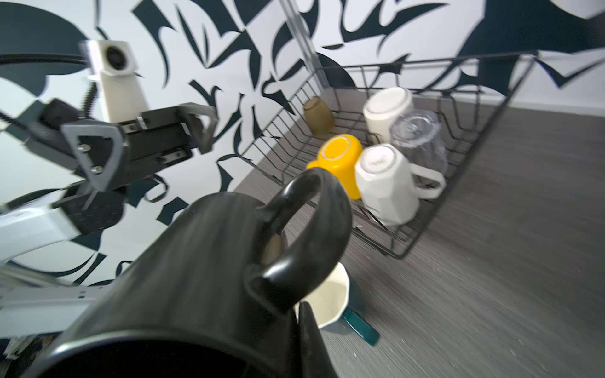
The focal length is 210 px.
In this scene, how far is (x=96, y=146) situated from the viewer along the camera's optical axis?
0.207m

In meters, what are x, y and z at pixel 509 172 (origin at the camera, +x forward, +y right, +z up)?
(0.324, 0.336, 0.025)

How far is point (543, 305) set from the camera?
0.238 metres

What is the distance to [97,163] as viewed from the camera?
0.693 feet

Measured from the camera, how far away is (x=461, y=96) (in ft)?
1.458

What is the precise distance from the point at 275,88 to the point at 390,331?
0.679m

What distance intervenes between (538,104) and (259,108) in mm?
639

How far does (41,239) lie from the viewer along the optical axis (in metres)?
0.300

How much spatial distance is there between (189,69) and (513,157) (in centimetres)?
71.1

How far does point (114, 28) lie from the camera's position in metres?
0.468

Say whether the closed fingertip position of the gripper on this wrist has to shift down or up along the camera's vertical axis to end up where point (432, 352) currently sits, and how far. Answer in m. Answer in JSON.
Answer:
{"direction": "down", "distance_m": 0.138}

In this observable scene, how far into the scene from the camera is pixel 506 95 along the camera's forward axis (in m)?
0.404

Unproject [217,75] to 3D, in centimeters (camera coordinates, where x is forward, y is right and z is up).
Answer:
(60.6, -21.1, 30.6)

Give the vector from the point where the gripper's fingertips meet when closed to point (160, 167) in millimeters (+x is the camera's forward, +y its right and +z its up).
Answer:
(169, -163, 77)

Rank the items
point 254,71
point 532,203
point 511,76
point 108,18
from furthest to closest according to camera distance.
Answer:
point 254,71
point 108,18
point 511,76
point 532,203

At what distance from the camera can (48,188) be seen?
504mm

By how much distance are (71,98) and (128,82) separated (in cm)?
38.2

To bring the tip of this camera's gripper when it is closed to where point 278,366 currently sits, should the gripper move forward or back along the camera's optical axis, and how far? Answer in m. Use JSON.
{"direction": "back", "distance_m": 0.042}

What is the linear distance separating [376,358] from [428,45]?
56.7cm

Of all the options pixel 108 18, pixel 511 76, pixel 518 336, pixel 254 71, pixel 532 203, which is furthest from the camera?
pixel 254 71

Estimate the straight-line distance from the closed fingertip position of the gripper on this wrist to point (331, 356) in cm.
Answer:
29.1

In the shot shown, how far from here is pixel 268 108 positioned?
2.362ft

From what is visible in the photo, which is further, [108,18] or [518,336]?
[108,18]

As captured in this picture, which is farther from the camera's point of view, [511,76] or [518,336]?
[511,76]

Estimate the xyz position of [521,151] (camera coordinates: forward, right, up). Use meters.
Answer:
(0.332, 0.362, 0.057)

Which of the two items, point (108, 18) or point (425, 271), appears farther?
point (108, 18)

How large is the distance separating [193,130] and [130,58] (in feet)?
0.307
